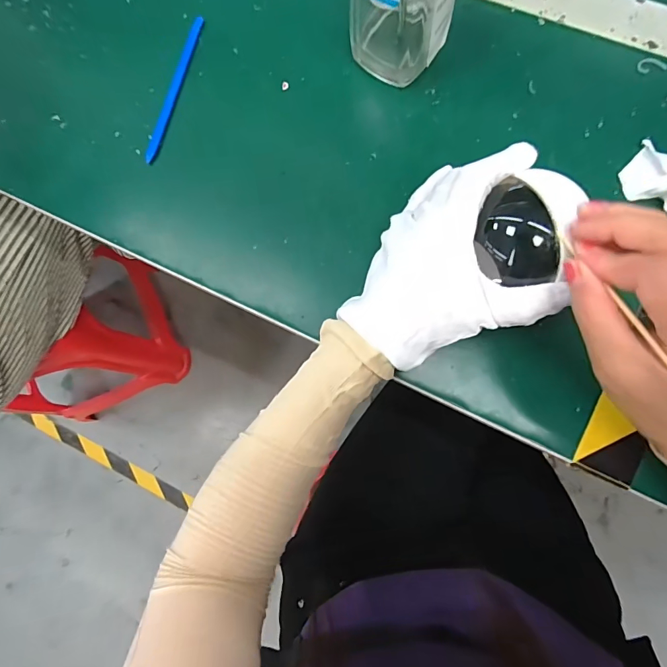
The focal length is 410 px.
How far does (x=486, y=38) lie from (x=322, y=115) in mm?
137

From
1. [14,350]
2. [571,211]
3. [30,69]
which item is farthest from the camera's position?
[14,350]

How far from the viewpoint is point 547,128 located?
12.57 inches

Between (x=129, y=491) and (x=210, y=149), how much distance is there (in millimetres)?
1064

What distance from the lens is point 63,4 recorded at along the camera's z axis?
364 mm

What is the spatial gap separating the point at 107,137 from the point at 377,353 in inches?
11.58

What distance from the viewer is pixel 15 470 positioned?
3.513ft

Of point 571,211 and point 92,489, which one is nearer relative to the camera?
point 571,211

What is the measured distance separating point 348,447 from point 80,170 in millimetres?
409

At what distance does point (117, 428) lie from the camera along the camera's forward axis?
42.45 inches

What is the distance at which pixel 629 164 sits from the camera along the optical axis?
0.31 m

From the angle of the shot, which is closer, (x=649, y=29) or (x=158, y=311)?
(x=649, y=29)

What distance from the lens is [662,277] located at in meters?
0.18

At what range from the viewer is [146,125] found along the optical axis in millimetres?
340

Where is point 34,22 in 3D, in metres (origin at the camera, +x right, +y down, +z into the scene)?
(-0.268, -0.277, 0.360)

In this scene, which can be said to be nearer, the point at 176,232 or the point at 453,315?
the point at 453,315

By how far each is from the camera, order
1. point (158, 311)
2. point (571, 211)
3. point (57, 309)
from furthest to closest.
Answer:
point (158, 311) → point (57, 309) → point (571, 211)

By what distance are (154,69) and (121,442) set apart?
98.6cm

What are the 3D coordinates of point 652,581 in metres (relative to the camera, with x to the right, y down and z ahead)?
(0.706, 0.554, 0.941)

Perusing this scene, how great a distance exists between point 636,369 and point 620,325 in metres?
0.02

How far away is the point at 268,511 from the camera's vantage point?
0.865 feet

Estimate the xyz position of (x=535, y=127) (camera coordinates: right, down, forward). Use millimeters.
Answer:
(149, -152, 320)

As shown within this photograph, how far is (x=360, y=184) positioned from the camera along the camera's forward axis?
0.32 metres
